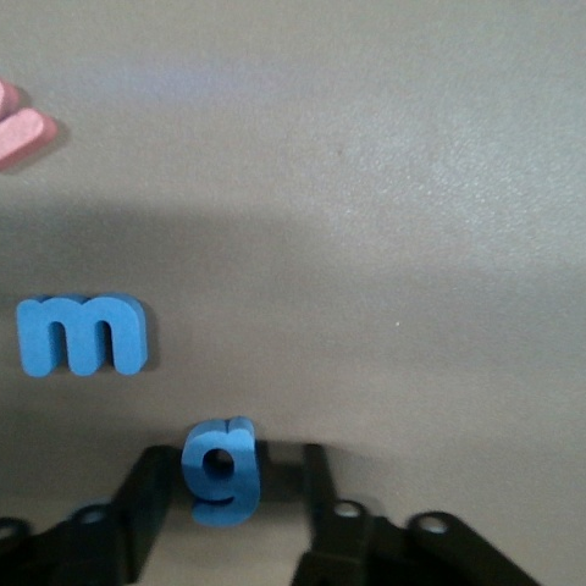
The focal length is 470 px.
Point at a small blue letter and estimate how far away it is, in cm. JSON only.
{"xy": [228, 493], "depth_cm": 14.8}
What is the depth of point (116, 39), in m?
0.134
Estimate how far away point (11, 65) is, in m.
0.135
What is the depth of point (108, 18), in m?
0.133
